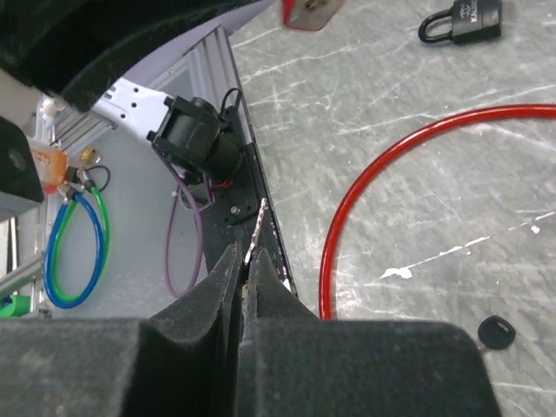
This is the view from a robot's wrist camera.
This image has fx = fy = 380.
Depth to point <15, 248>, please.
97.2 in.
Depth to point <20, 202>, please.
5.9 in.
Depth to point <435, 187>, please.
16.5 in.
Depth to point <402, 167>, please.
17.5 in.
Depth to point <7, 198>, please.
5.6 in.
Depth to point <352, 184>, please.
18.6 in.
